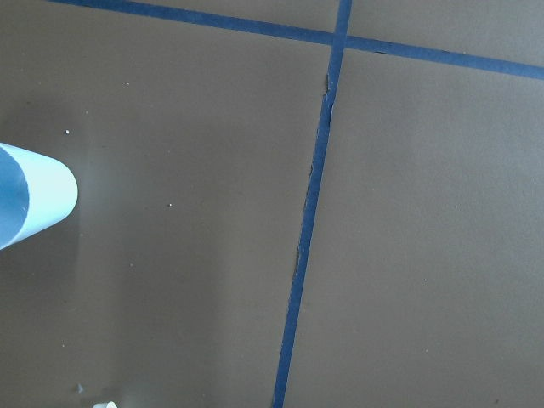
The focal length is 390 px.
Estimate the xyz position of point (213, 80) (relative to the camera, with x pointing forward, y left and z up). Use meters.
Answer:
(0.329, 0.050, 0.102)

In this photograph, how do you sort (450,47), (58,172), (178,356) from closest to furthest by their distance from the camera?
(58,172) < (450,47) < (178,356)

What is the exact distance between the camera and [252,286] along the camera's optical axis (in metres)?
0.343

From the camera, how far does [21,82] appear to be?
0.329 metres

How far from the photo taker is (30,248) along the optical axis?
341 millimetres

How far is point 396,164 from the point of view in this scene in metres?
0.334

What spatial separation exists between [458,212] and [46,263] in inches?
14.16

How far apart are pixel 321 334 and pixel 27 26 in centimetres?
36.1

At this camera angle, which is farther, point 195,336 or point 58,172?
point 195,336

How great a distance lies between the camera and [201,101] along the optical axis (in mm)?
330

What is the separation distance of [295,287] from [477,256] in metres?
0.160

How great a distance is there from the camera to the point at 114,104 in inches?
13.01

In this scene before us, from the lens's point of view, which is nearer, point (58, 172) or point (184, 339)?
point (58, 172)

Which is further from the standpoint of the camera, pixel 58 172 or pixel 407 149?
pixel 407 149

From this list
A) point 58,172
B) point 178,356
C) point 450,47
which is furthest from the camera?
point 178,356

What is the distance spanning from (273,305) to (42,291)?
0.667 feet

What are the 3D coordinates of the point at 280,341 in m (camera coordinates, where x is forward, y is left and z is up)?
(0.347, -0.006, -0.122)

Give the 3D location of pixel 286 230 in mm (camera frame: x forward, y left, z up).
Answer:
(339, -11, -24)

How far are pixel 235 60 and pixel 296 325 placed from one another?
0.763 feet

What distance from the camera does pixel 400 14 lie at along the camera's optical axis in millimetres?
323

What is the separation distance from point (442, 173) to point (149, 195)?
25.1 centimetres

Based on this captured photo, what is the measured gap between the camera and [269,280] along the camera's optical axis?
34.3 centimetres

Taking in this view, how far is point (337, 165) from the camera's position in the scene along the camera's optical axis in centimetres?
33.4
